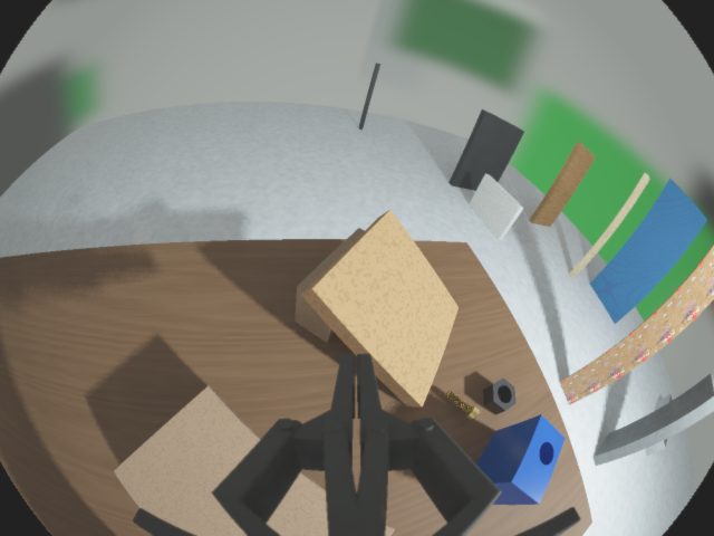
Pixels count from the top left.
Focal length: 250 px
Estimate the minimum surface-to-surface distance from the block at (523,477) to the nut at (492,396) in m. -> 0.02
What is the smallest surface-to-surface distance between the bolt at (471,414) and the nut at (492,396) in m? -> 0.02
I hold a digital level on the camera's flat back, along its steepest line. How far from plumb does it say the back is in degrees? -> 45
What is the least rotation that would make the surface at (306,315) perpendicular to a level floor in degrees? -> 0
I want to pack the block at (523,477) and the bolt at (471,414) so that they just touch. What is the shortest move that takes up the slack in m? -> 0.04
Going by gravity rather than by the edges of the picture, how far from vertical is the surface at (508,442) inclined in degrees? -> 0
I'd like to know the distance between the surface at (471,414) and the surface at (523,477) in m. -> 0.10
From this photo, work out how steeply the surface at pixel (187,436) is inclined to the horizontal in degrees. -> 0
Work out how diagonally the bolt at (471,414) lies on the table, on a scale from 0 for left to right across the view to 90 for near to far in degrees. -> 41
